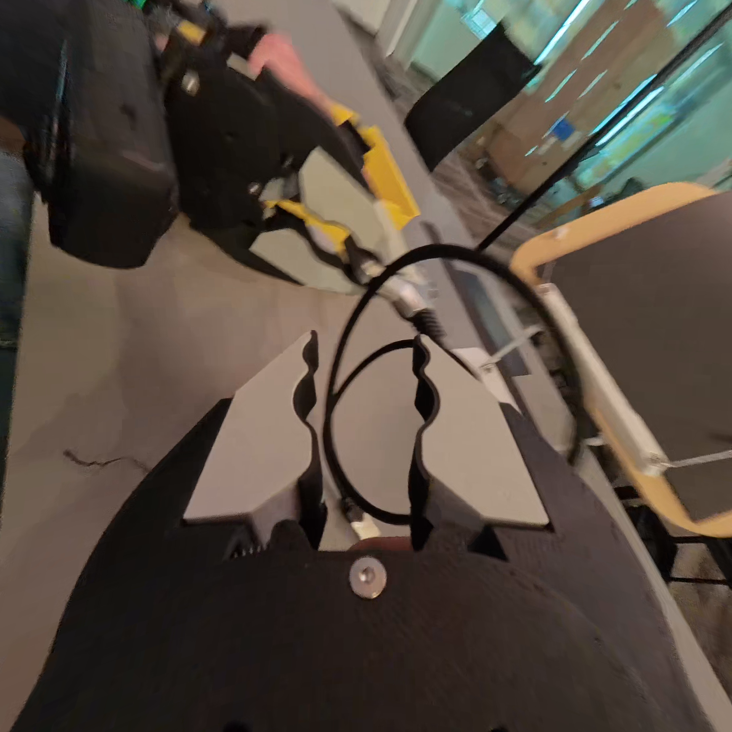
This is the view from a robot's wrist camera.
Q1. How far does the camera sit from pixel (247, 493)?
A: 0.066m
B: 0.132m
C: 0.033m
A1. A

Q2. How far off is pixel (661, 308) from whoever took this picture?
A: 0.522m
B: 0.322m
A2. B

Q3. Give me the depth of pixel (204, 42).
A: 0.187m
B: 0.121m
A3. B

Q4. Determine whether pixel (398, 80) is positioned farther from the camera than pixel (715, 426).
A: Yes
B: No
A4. A

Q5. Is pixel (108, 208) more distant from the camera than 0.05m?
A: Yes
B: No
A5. A

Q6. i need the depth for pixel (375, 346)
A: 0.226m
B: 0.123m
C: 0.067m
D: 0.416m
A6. D

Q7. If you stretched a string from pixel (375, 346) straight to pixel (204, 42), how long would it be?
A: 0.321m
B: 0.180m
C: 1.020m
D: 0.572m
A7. A

